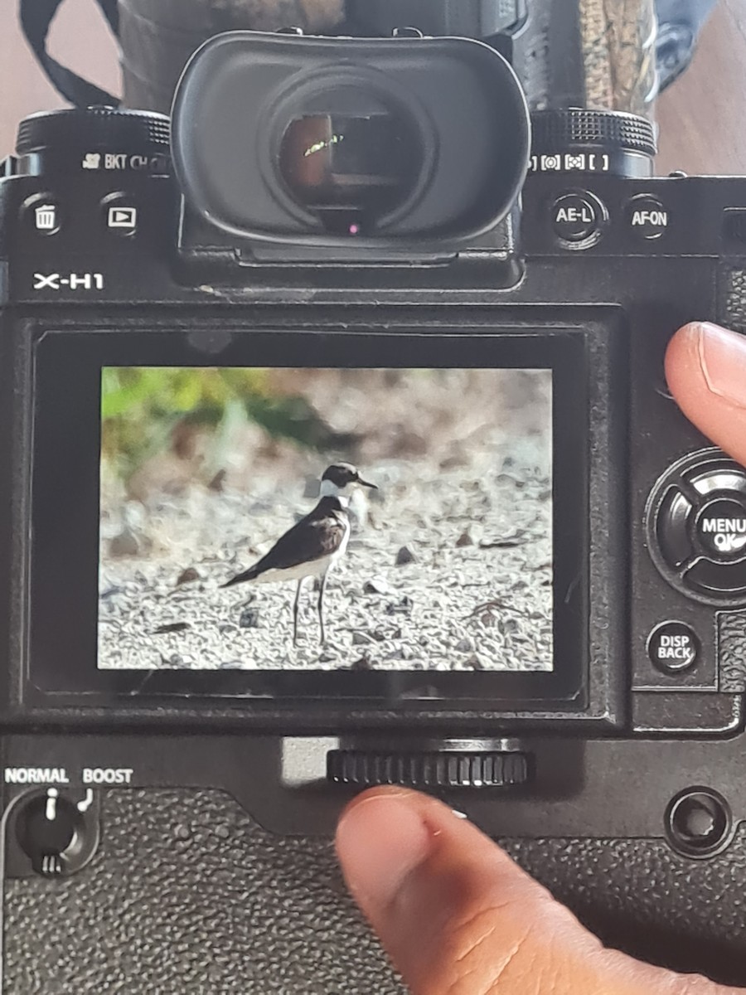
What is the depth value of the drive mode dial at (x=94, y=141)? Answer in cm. 23.2
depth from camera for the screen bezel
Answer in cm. 23.1
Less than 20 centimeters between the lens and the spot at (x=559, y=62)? No.
